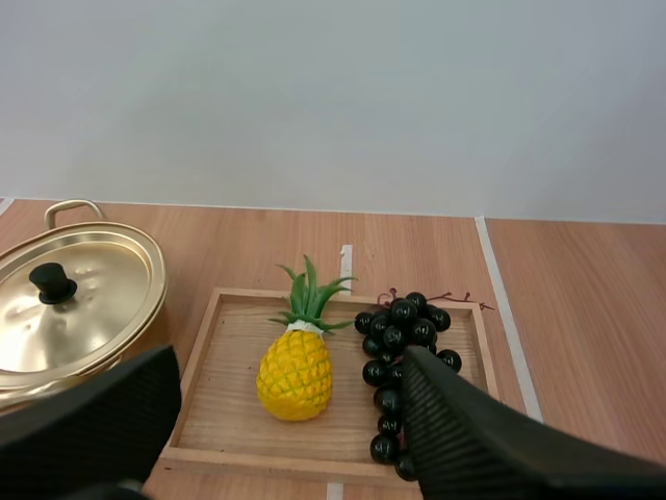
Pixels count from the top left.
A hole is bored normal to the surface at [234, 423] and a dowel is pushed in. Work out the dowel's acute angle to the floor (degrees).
90
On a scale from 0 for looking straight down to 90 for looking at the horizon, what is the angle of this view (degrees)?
44
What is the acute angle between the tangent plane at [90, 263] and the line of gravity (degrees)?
82
